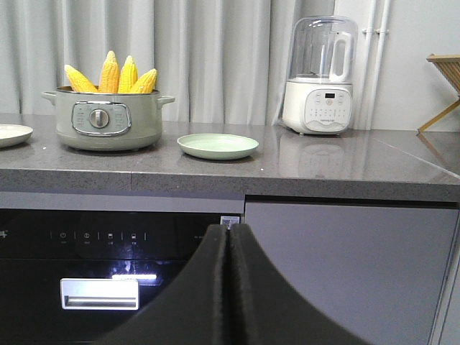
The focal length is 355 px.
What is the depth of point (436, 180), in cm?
75.9
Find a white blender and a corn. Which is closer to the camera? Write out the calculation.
White blender: pixel (318, 79), depth ≈ 113.7 cm
Corn: pixel (113, 74), depth ≈ 93.2 cm
Depths: 93.2 < 113.7
Closer to the camera: corn
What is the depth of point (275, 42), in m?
1.274
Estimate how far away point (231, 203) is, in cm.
72.2
